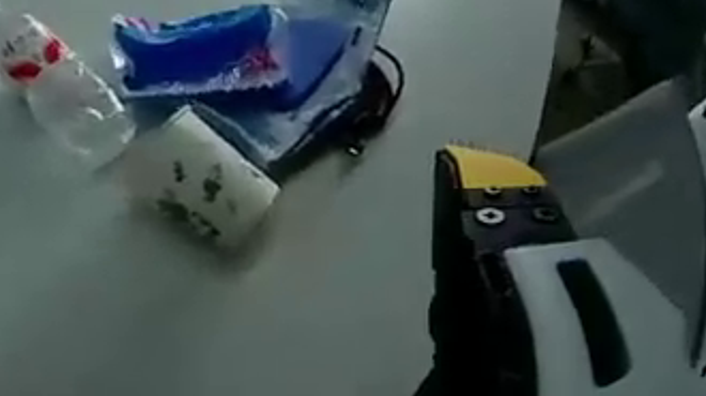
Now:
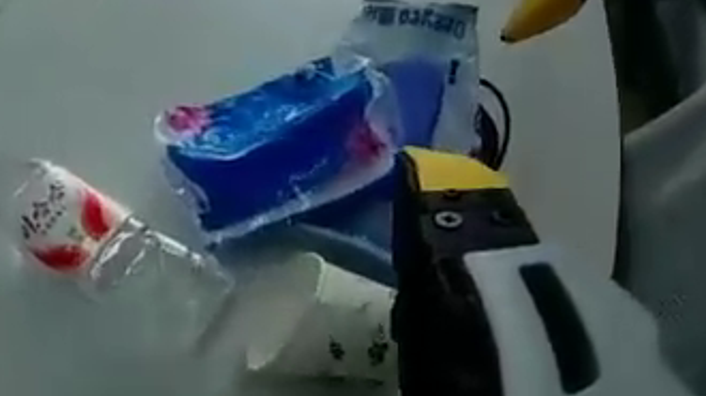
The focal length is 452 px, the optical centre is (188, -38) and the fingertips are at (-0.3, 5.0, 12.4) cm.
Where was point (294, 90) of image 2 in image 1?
[220, 17]
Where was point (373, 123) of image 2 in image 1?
[273, 50]
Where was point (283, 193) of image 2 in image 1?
[188, 77]
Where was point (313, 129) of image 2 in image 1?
[220, 38]
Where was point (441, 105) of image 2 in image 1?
[339, 59]
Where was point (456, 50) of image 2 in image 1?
[363, 20]
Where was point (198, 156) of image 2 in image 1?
[135, 37]
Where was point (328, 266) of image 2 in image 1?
[190, 113]
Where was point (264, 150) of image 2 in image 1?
[181, 43]
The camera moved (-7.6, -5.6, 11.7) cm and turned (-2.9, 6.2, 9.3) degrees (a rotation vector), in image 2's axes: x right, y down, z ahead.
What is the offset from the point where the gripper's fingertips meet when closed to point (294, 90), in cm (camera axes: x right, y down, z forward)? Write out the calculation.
Same point in image 1: (220, 17)
Lens distortion: small
Corrected for the turn = (220, 17) rotated by (2.9, -6.2, -9.3) degrees = (178, -8)
Shift in x = 178 - 294 = -116 px
Pixels from centre = 178 - 188 = -10 px
Depth = (focal length * move right - pixels from centre * move ahead) / shift = (452 * (-7.6) - (-10) * 11.7) / (-116) = (-3435.2 - (-117)) / (-116) = -3318.2 / (-116) = 28.6 cm
Right of the camera ≈ 7.0 cm
Down from the camera ≈ 8.5 cm
Offset = (right, down, depth) - fingertips = (7.0, 8.5, 28.6) - (-0.3, 5.0, 12.4) = (7.3, 3.5, 16.2) cm
Is that point where the fingertips would close? no
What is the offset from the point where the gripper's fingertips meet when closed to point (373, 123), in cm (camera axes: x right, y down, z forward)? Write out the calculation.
Same point in image 1: (273, 50)
Lens distortion: too large to triangulate
Estimated depth ≈ 24.4 cm
Right of the camera ≈ 11.2 cm
Down from the camera ≈ 9.7 cm
Offset = (right, down, depth) - fingertips = (11.2, 9.7, 24.4) - (-0.3, 5.0, 12.4) = (11.5, 4.7, 12.0) cm
Is that point where the fingertips would close? no
